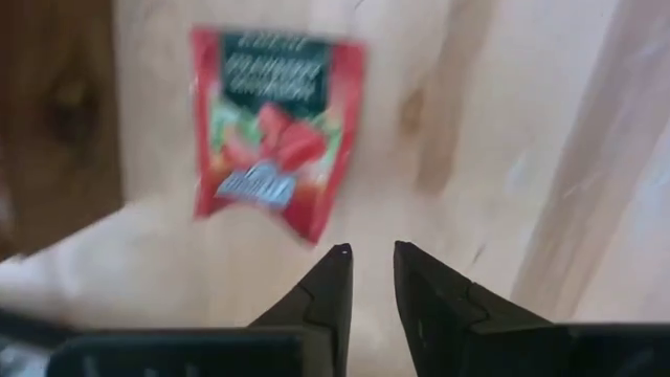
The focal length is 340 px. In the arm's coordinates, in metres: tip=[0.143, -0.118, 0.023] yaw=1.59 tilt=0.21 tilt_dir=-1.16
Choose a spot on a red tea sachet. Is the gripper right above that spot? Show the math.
Red tea sachet: at (274, 125)
Spot straight below the gripper: (378, 204)
Gap right in the picture: about -0.041 m
Gap up in the picture: about 0.032 m
Picture right, in the arm's axes = (cos(yaw), sin(yaw)) = (cos(1.59), sin(1.59)) = (-0.019, 1.000)
Picture up, in the arm's axes = (-sin(yaw), cos(yaw)) = (-1.000, -0.019)
Move = gap right * picture right + gap up * picture up = -0.041 * (-0.019, 1.000) + 0.032 * (-1.000, -0.019) = (-0.031, -0.042) m
Target = tip + move = (0.143, -0.118) + (-0.031, -0.042) = (0.112, -0.160) m
Distance to move = sqrt((-0.031)^2 + (-0.042)^2) = 0.052 m
Lined up (within 0.02 m)? 0.052 >= 0.02, so no
